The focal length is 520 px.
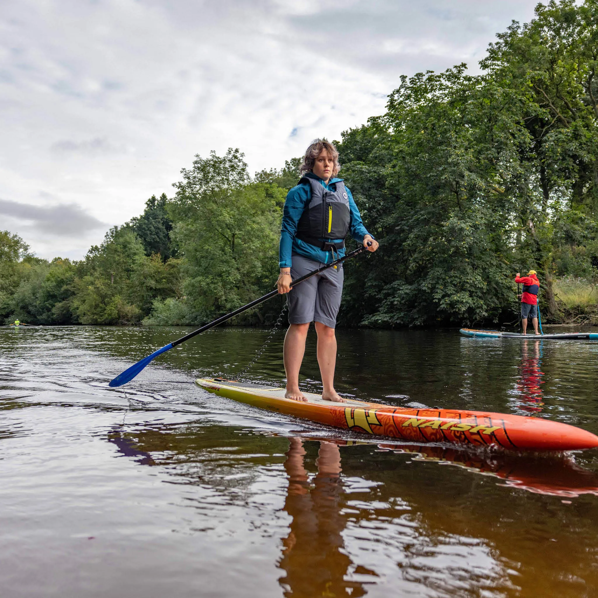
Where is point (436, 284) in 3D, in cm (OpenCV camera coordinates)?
(556, -59, 2089)

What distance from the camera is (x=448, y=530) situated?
1.95 m

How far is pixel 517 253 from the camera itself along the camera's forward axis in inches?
835

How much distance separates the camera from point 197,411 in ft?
14.6

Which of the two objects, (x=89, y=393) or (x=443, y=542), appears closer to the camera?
(x=443, y=542)

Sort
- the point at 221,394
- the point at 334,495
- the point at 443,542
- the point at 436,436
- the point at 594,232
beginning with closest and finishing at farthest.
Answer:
the point at 443,542
the point at 334,495
the point at 436,436
the point at 221,394
the point at 594,232

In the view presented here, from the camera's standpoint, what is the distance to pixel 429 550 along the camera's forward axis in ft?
5.87

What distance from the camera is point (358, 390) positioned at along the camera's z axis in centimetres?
552

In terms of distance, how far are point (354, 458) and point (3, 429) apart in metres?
2.52

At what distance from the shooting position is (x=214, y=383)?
5523 millimetres

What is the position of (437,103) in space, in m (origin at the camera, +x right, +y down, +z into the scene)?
(5.84, -8.24, 21.73)

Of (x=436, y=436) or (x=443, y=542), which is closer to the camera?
(x=443, y=542)

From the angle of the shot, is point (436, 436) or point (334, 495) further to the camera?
point (436, 436)

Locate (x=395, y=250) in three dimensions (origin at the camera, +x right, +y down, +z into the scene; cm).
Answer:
(472, -238, 2527)

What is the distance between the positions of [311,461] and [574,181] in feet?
74.5

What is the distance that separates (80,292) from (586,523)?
6206 centimetres

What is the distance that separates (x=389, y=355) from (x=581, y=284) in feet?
50.6

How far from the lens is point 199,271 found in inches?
1340

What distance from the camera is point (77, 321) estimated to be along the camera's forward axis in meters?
58.7

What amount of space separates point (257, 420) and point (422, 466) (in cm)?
161

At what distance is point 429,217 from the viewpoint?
21.5 m

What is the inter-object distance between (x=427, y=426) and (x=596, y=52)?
2342cm

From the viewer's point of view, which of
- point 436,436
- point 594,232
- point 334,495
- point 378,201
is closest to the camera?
point 334,495
